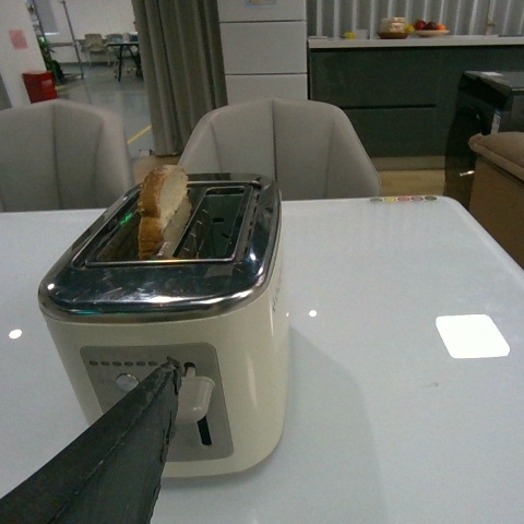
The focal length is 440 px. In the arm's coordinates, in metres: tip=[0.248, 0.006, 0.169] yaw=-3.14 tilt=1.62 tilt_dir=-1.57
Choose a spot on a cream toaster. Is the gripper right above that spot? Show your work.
Cream toaster: at (167, 328)
Where the gripper would land: below the picture
Gap right in the picture: about -0.091 m
Gap up in the picture: about 0.129 m
Picture right, in the arm's axes = (cos(yaw), sin(yaw)) = (cos(-3.14), sin(-3.14)) = (-1.000, -0.002)
Picture up, in the arm's axes = (-sin(yaw), cos(yaw)) = (0.002, -1.000)
Move = gap right * picture right + gap up * picture up = -0.091 * (-1.000, -0.002) + 0.129 * (0.002, -1.000) = (0.091, -0.129) m
Target = tip + move = (0.248, 0.006) + (0.091, -0.129) = (0.339, -0.123) m
Length of the move = sqrt(0.091^2 + (-0.129)^2) = 0.158 m
Lined up (within 0.02 m)? 0.158 >= 0.02, so no
